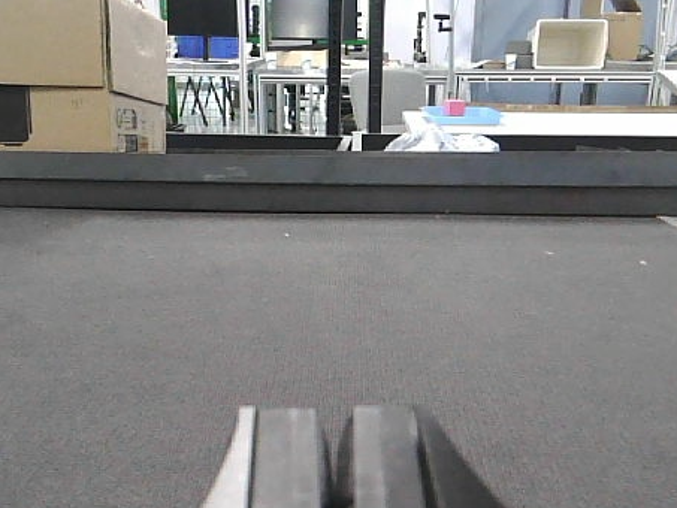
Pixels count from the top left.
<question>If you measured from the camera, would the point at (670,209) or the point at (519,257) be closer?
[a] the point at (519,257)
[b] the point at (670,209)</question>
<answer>[a]</answer>
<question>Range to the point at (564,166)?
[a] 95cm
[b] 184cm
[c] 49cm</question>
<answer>[a]</answer>
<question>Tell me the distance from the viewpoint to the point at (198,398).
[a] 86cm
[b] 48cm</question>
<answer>[b]</answer>
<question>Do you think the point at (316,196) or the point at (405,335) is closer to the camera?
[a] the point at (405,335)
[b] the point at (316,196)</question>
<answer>[a]</answer>
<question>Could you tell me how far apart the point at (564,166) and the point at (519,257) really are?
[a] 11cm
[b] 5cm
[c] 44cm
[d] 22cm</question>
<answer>[d]</answer>
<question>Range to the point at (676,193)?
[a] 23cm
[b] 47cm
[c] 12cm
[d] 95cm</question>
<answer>[d]</answer>
